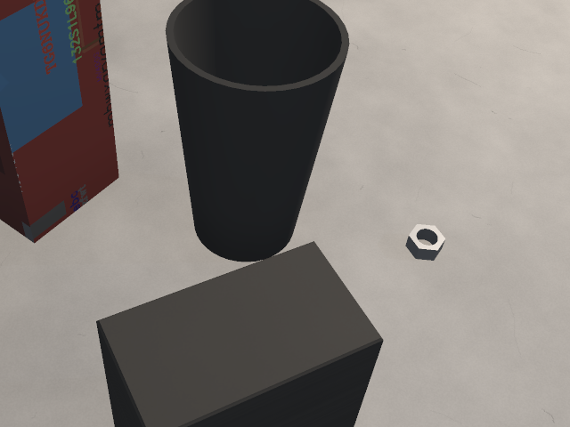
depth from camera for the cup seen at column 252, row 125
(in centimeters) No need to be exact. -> about 29 cm
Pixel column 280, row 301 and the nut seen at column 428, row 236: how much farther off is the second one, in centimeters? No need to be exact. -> about 13 cm
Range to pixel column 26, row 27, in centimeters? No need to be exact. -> about 29 cm
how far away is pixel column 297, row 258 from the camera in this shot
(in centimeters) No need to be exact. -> about 26 cm
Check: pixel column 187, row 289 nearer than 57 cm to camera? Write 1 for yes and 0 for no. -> 1
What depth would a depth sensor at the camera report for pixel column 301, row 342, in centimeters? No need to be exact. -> about 24 cm
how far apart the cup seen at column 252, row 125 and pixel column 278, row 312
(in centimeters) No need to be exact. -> about 8 cm
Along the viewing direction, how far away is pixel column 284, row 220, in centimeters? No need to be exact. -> about 35 cm
